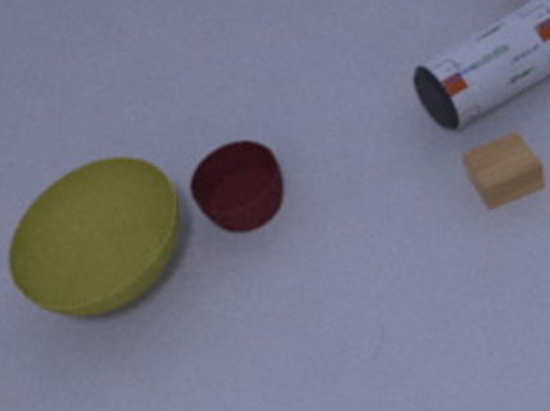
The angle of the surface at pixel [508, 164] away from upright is 90°.
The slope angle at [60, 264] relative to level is 42°.
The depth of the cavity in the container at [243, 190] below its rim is 0.028 meters.
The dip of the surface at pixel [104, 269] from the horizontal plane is 0°.
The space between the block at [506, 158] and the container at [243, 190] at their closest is 0.128 meters.
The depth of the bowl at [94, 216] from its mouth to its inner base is 0.044 meters.
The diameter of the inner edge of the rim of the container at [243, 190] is 0.065 meters.
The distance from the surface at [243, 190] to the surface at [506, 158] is 0.194 meters.
